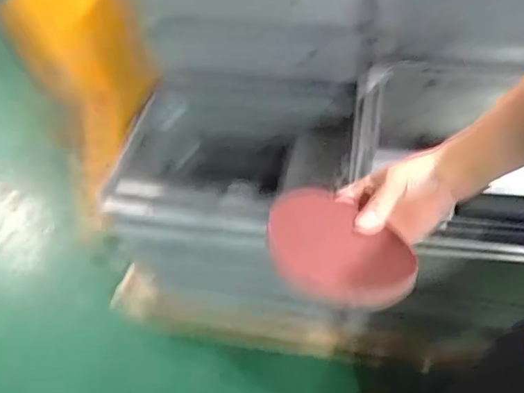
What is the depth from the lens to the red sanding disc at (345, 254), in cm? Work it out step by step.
Edge pixels: (269, 211), (413, 288)
Actual size across the view ≈ 12.7 cm
Size in the image = √((413 - 269)² + (288 - 211)²) = 163 px
Focal length ≈ 490 px
Distance = focal length · actual size / size in the image = 490 · 12.7 / 163 = 38.2 cm
